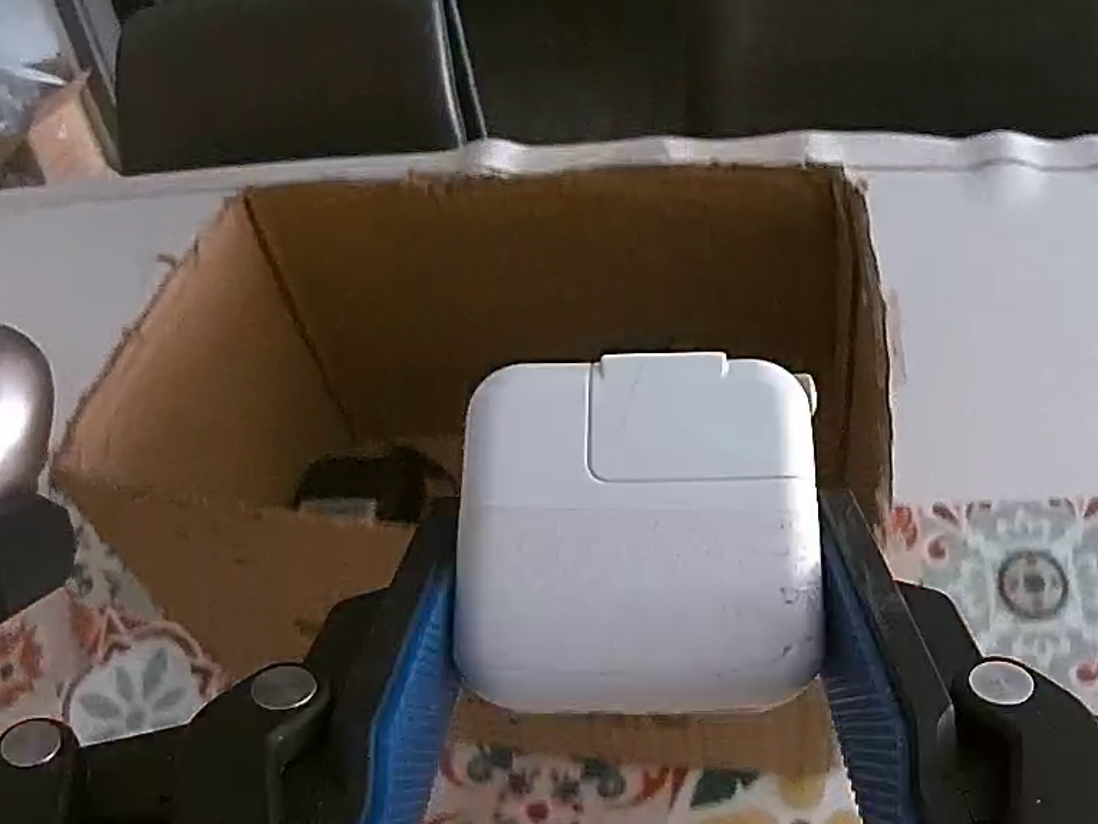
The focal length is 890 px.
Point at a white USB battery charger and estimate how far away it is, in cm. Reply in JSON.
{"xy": [635, 534], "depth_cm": 10.0}
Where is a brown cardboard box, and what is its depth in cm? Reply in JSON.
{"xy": [323, 315], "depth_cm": 35.5}
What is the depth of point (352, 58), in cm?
65.8
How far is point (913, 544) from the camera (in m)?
0.34
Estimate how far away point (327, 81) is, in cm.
66.9
